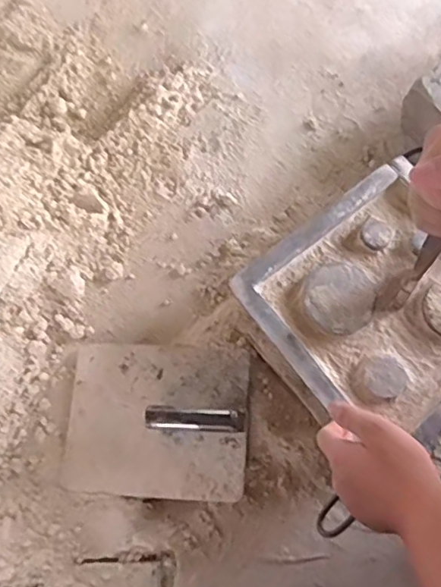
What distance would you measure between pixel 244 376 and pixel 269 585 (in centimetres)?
22.3

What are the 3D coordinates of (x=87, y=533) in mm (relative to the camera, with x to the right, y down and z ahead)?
(-137, 255, 618)

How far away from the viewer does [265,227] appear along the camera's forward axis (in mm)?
693

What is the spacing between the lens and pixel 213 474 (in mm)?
619

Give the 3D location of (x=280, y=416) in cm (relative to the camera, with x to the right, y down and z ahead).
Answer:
(7.2, 14.0, 63.7)

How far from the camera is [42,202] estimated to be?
70.5 cm

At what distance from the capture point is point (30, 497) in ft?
2.10

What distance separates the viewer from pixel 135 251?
0.71 metres

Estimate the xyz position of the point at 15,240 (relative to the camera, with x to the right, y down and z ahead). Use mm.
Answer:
(-235, -64, 680)

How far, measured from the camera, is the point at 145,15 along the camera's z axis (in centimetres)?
81.0

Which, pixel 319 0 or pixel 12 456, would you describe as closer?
pixel 12 456

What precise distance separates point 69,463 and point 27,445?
5.7 cm

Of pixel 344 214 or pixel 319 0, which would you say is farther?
pixel 319 0

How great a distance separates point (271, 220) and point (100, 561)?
430 millimetres

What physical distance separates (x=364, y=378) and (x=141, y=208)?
367mm

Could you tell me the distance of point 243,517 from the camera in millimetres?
620

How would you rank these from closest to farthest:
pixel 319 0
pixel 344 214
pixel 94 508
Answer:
pixel 344 214 < pixel 94 508 < pixel 319 0

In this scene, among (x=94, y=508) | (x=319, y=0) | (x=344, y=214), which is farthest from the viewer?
(x=319, y=0)

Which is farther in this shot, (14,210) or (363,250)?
(14,210)

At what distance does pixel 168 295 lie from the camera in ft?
2.28

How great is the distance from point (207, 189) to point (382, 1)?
37.7 centimetres

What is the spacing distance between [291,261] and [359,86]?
320 millimetres

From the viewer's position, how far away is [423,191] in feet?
1.00
